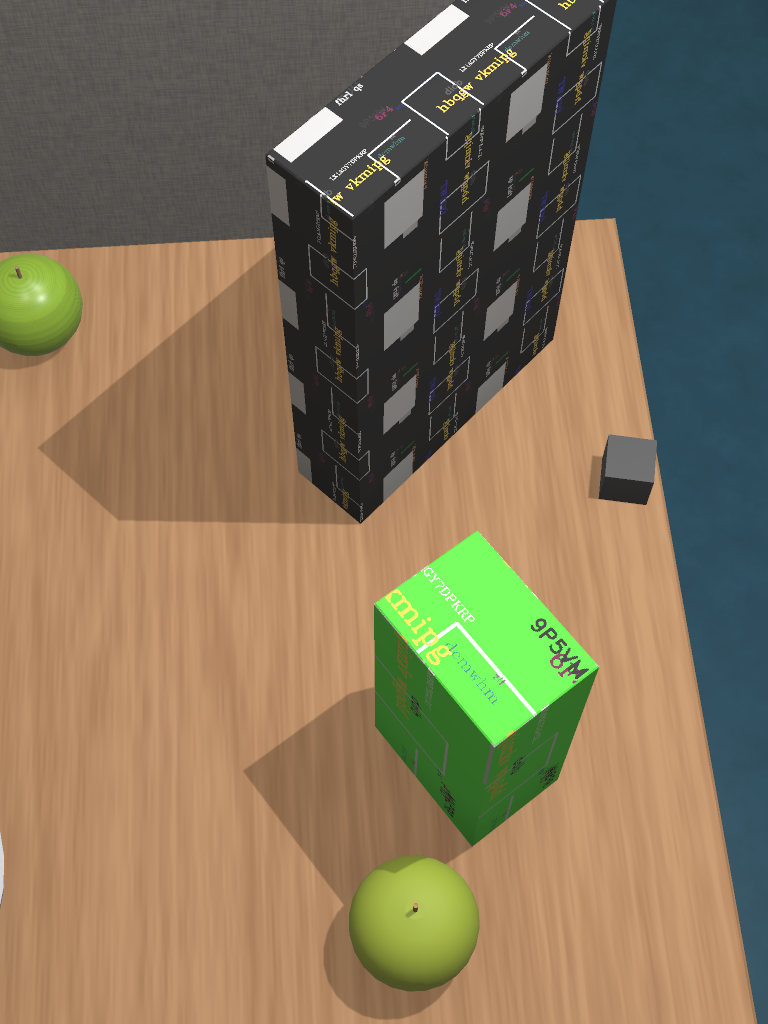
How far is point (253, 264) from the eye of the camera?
39.39 inches

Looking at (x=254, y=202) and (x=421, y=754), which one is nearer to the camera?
(x=421, y=754)

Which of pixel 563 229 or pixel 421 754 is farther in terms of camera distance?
pixel 563 229

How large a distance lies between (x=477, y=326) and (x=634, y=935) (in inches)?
13.77

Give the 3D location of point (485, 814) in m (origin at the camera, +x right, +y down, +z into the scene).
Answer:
(0.053, 0.159, 0.772)

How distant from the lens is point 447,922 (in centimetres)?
74.4

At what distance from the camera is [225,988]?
2.582 ft

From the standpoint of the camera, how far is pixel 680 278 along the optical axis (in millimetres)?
2152

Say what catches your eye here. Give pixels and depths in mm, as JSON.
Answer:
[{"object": "box", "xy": [477, 685], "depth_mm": 673}]

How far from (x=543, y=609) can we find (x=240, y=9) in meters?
0.803

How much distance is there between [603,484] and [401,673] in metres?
0.238

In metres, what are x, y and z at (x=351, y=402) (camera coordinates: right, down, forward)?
(-0.017, -0.058, 0.787)

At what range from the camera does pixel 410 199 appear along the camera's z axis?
676mm

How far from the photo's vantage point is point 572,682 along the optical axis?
67.4cm

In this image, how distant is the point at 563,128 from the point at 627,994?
1.500 feet

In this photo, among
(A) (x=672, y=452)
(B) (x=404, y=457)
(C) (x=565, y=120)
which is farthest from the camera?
(A) (x=672, y=452)

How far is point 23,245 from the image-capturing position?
1.569m

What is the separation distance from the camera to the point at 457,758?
730 millimetres
